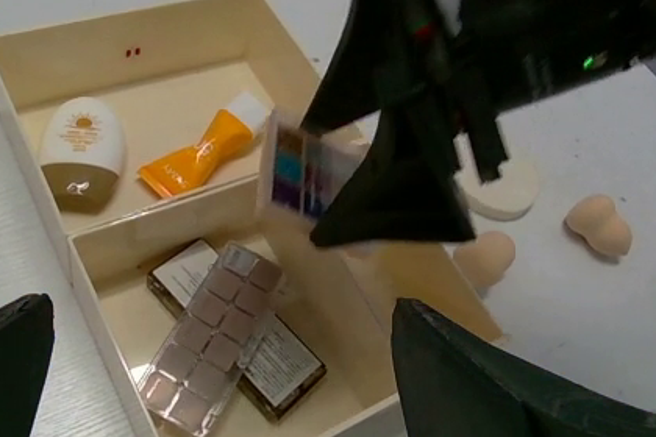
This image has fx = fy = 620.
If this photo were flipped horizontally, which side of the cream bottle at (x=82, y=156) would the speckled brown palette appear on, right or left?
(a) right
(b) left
b
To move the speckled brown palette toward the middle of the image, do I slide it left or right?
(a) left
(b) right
b
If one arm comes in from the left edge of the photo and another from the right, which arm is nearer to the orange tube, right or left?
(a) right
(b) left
b
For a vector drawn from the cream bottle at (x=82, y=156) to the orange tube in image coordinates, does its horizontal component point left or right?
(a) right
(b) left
a
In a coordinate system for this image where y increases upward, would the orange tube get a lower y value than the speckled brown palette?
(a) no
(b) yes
a
